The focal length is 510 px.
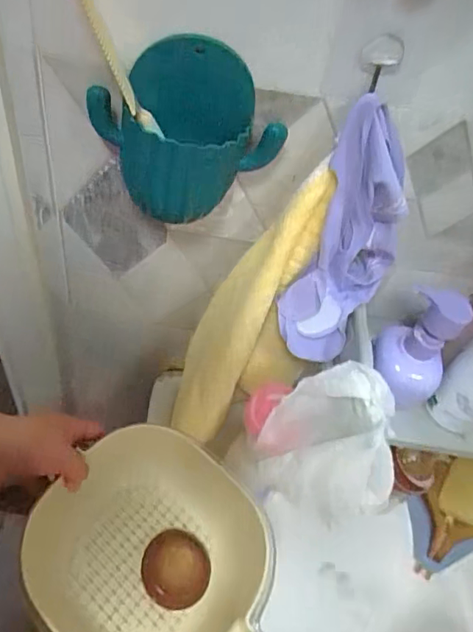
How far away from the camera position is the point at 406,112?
1.170 feet

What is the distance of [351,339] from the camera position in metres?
0.470

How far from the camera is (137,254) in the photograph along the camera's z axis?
486 millimetres

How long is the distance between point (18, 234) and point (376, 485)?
0.392m

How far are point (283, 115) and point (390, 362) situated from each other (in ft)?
0.780

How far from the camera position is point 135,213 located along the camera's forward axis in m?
0.446

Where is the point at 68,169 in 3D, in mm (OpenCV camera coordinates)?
(-144, -125, 413)

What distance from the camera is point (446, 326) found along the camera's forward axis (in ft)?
1.414

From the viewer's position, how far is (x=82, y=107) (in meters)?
0.362

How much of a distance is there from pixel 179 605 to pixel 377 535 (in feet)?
0.838

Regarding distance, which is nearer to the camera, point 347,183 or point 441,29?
point 441,29

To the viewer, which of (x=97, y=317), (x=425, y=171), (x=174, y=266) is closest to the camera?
(x=425, y=171)

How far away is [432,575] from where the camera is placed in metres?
0.618

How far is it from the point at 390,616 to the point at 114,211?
1.755ft

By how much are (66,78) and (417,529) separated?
58.8 cm

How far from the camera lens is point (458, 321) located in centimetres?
42.5

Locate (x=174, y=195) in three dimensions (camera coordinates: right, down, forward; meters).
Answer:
(-0.048, -0.093, 0.382)

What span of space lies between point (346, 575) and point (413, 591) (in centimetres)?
7.0

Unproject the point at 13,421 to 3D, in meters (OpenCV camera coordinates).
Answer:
(-0.195, 0.091, 0.437)

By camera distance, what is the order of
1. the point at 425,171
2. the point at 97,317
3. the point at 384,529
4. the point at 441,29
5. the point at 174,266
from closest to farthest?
1. the point at 441,29
2. the point at 425,171
3. the point at 174,266
4. the point at 97,317
5. the point at 384,529

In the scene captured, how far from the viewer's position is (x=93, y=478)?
510 mm

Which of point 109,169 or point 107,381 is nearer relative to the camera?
point 109,169

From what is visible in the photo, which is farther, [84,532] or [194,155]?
[84,532]
